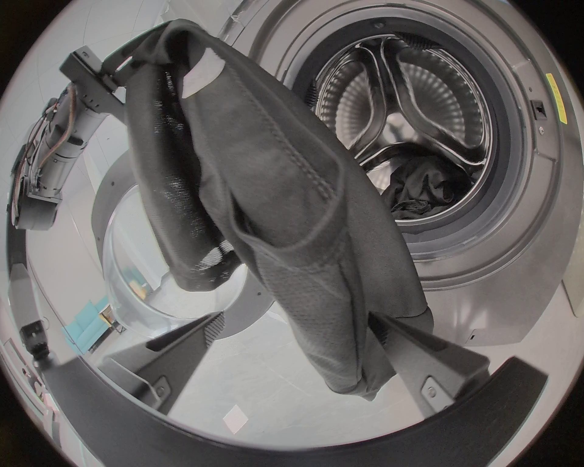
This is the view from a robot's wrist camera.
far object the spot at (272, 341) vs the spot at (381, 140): spot at (272, 341)
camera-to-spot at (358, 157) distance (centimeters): 43.2
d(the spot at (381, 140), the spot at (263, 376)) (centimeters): 79.5
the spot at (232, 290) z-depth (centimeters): 28.6
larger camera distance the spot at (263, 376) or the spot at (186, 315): spot at (263, 376)
